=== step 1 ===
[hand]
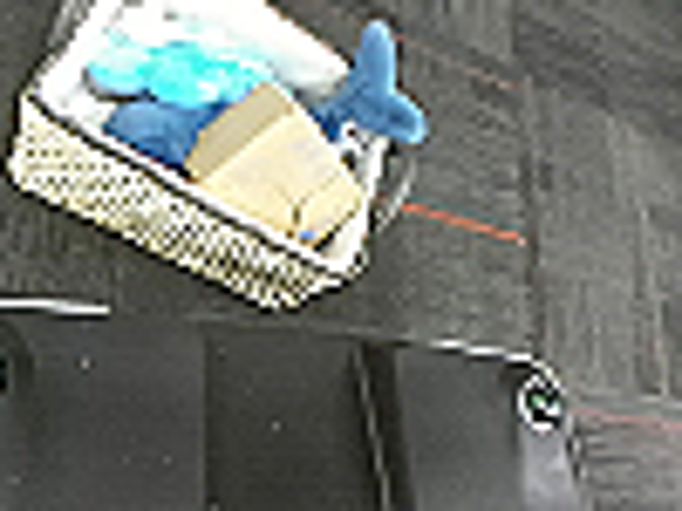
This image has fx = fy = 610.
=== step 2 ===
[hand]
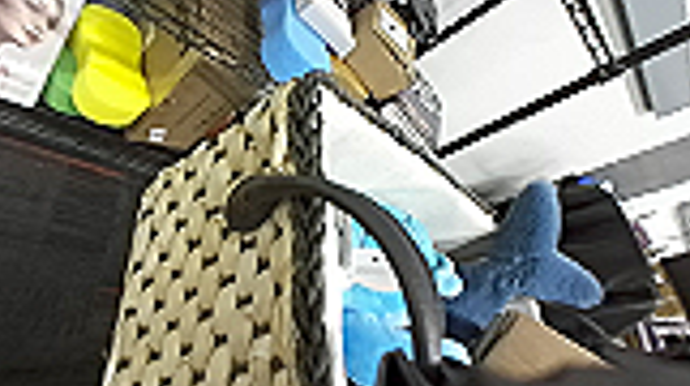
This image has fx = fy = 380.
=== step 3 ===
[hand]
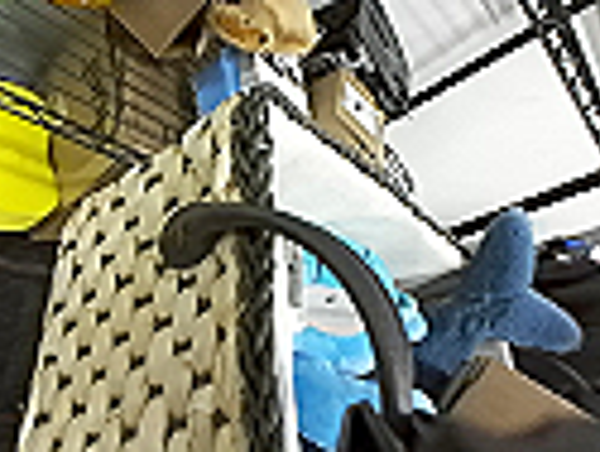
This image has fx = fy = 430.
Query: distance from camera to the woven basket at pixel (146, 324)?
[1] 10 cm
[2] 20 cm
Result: [2] 20 cm
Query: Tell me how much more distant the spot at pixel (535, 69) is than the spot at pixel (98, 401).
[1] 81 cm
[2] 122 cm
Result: [2] 122 cm
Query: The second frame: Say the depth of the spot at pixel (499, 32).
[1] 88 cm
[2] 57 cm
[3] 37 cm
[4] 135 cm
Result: [4] 135 cm
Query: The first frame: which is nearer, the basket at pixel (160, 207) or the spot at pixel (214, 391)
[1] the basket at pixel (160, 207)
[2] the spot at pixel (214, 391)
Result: [2] the spot at pixel (214, 391)
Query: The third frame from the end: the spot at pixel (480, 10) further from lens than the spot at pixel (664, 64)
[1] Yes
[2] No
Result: [2] No
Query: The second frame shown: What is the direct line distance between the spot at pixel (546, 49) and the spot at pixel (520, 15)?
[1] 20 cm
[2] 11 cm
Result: [1] 20 cm
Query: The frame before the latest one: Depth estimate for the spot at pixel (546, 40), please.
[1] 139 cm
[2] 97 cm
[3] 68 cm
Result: [1] 139 cm
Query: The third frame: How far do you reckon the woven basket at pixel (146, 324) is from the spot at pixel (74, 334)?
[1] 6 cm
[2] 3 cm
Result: [1] 6 cm
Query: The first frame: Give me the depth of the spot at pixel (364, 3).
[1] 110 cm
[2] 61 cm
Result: [1] 110 cm
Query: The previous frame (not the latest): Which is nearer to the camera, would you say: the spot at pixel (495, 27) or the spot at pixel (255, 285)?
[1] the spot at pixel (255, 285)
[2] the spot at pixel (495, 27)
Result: [1] the spot at pixel (255, 285)
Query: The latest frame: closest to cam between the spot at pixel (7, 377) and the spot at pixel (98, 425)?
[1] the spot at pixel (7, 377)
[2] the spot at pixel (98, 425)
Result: [2] the spot at pixel (98, 425)
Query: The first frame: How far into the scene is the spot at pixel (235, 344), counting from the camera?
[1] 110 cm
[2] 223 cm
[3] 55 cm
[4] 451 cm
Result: [3] 55 cm
